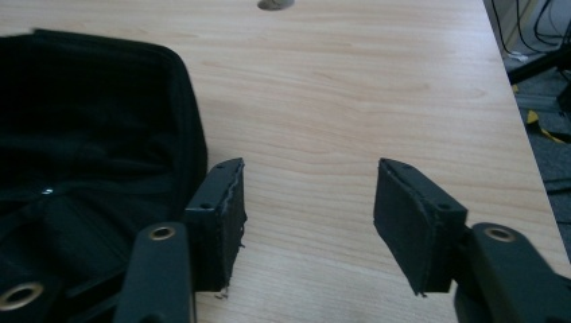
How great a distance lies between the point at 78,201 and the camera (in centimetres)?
18.1

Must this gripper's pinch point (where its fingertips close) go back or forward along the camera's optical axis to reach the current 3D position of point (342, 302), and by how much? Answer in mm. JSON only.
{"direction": "forward", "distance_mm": 25}

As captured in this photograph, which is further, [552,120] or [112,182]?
[552,120]

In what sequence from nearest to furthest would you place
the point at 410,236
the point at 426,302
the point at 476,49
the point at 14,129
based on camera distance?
the point at 410,236, the point at 426,302, the point at 14,129, the point at 476,49

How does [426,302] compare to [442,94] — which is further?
[442,94]

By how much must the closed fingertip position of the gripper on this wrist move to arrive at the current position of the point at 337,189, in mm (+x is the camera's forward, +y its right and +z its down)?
(67, 24, 8)

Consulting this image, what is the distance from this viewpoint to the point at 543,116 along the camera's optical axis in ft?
3.319

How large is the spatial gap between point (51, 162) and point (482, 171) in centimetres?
27.4

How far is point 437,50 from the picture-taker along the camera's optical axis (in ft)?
0.899

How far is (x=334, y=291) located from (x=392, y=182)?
7.7 centimetres

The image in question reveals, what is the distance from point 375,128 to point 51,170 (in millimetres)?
221

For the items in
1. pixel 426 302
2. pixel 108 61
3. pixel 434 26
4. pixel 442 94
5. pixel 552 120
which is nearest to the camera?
pixel 426 302

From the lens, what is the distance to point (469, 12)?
0.319 metres

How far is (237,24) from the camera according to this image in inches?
13.62

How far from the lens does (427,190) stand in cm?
7.9

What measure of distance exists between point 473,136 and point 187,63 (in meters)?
0.260

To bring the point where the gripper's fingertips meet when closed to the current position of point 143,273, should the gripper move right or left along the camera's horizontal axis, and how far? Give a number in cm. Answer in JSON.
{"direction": "left", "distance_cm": 3.6}

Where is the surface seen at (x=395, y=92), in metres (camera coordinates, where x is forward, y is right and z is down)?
(0.238, 0.091, -0.057)

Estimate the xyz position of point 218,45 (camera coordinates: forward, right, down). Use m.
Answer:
(0.316, -0.071, -0.127)

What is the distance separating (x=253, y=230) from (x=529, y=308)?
132mm

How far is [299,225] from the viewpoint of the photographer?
0.166 meters

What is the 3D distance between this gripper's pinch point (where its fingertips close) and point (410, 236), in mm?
43

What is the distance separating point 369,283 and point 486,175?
10.3cm

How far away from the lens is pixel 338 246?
0.510 feet

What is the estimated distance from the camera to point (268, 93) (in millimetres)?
250

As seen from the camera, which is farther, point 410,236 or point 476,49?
point 476,49

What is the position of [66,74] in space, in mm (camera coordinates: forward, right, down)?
(173, -130, -52)
